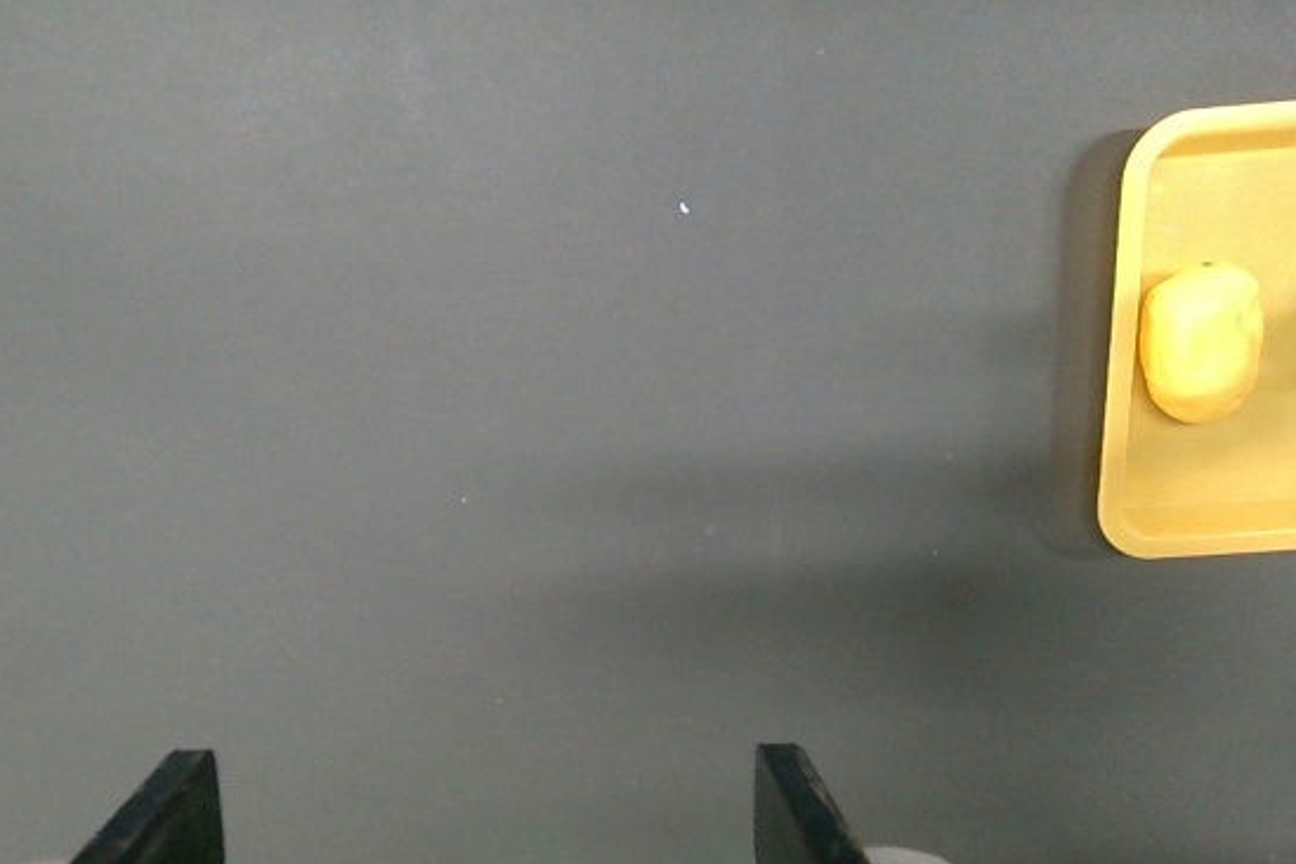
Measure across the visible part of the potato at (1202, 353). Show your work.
Physical span ≈ 8.9 cm
Edges: (1202, 265), (1202, 421)
Span in pixels = 421 - 265 = 156 px
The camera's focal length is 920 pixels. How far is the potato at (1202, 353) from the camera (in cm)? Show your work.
Distance from the camera = focal length · physical span / span in pixels = 920 · 8.9 / 156 = 52.5 cm
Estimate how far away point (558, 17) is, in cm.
51.9
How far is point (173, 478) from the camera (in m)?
0.592
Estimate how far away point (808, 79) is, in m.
0.525
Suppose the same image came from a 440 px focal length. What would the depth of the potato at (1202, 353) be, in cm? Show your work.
Distance from the camera = focal length · physical span / span in pixels = 440 · 8.9 / 156 = 25.1 cm
